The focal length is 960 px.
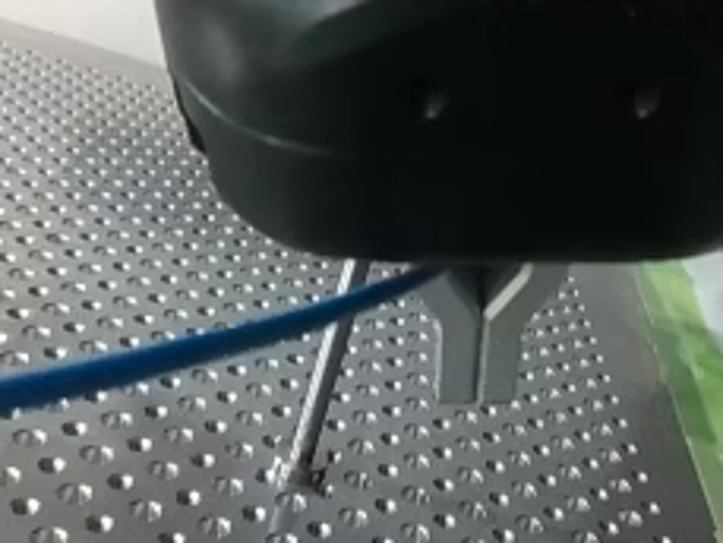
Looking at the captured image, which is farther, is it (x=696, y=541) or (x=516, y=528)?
(x=696, y=541)

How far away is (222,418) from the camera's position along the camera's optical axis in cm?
32.5

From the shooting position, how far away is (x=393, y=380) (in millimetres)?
382

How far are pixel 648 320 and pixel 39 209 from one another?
319 mm

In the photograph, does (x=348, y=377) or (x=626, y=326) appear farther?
(x=626, y=326)

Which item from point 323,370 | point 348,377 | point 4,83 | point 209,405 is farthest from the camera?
point 4,83

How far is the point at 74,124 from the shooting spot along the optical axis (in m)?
0.56

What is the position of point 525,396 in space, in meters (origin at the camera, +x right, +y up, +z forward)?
(0.070, -0.053, 0.402)

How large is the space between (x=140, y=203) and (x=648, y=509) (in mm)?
280

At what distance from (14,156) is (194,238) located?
0.10 metres

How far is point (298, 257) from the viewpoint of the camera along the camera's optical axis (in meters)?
0.47

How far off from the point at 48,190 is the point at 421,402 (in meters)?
0.21

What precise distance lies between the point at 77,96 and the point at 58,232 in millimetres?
207

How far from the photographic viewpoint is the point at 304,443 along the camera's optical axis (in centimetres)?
30.4

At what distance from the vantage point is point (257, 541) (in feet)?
0.89

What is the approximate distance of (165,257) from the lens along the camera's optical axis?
431 mm

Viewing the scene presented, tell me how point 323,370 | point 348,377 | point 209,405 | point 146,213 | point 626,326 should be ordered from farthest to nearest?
1. point 626,326
2. point 146,213
3. point 348,377
4. point 209,405
5. point 323,370

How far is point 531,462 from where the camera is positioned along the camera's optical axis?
35.3 cm

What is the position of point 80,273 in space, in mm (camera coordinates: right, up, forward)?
(-113, -1, 395)

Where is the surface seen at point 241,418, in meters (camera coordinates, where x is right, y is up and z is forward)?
(-0.042, -0.051, 0.332)

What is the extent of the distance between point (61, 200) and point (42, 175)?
35 millimetres

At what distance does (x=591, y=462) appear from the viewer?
1.203ft

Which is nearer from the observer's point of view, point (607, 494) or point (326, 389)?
point (326, 389)
